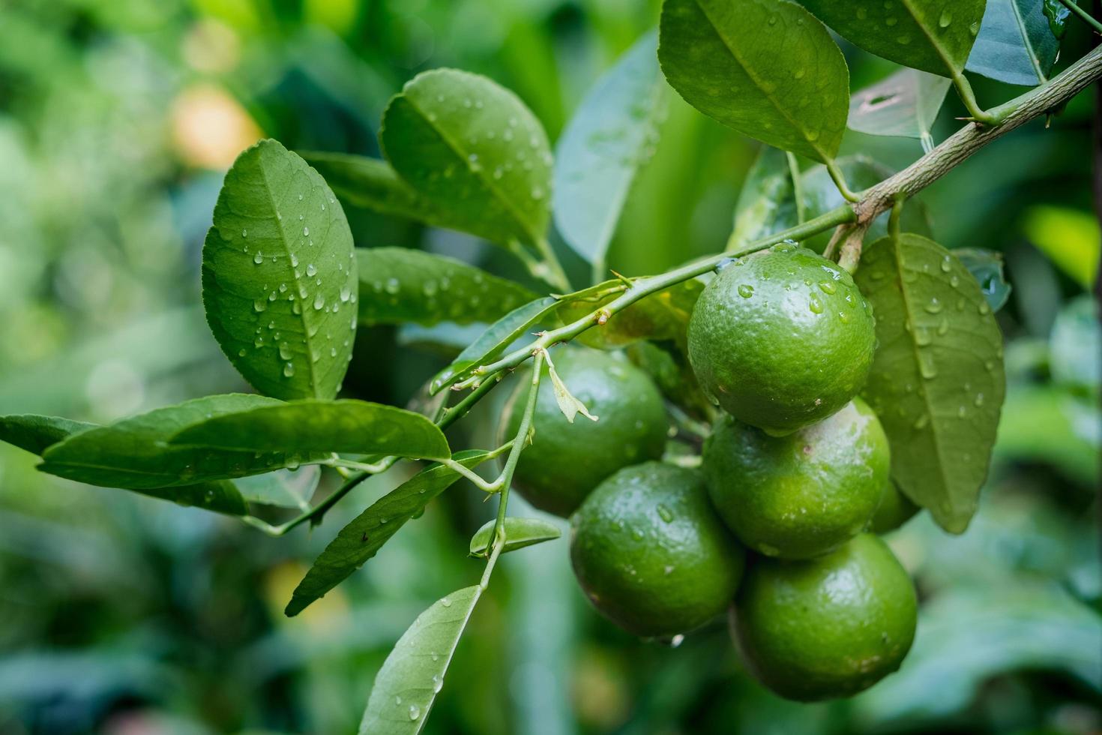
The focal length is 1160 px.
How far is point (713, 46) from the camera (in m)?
0.253
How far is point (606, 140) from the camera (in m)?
0.384
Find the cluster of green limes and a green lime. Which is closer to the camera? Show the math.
Cluster of green limes: pixel (741, 486), depth: about 28.5 cm
Green lime: pixel (781, 340), depth: about 25.4 cm
Compare the depths: 25.4 < 28.5
Closer: green lime
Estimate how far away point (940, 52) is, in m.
0.268
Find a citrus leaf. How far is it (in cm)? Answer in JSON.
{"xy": [933, 373], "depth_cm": 30.3}
